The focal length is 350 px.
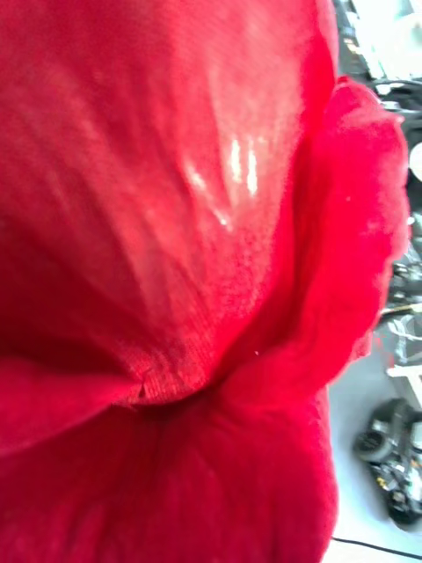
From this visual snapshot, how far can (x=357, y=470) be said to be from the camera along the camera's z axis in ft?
6.488

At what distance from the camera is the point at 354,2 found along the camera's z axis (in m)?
3.314

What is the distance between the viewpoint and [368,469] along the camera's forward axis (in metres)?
2.046

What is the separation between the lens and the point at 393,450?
6.445 feet

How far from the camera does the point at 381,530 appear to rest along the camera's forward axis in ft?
6.439

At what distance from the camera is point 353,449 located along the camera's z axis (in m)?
2.011

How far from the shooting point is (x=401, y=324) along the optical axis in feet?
9.914

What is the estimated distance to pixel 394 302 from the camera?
929mm

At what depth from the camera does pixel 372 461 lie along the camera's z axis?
6.342 ft

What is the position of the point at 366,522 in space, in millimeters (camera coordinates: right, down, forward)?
(878, 1346, 1906)
